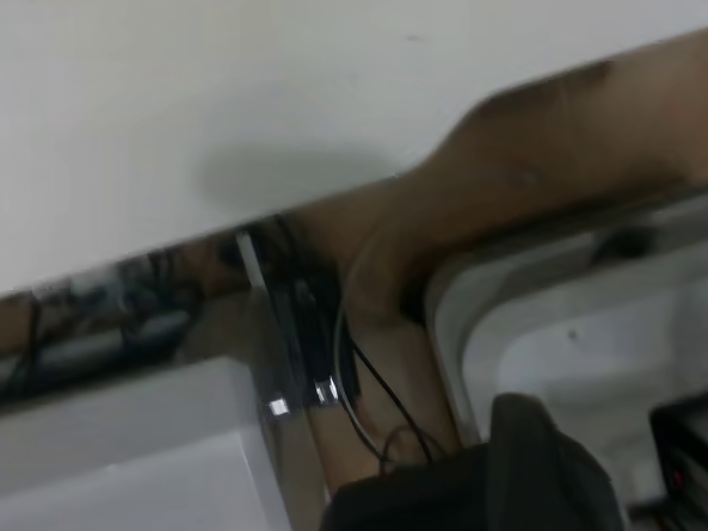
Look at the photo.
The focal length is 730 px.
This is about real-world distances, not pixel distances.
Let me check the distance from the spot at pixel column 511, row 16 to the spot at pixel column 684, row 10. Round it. 9 cm
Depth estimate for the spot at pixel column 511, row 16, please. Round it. 38 cm
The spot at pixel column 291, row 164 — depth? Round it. 38 cm
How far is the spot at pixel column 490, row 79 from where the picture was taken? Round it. 38 cm
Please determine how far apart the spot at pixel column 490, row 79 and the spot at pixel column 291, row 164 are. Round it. 11 cm
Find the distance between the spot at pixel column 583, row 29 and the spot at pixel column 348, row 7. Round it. 12 cm
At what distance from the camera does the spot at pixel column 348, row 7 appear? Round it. 37 cm
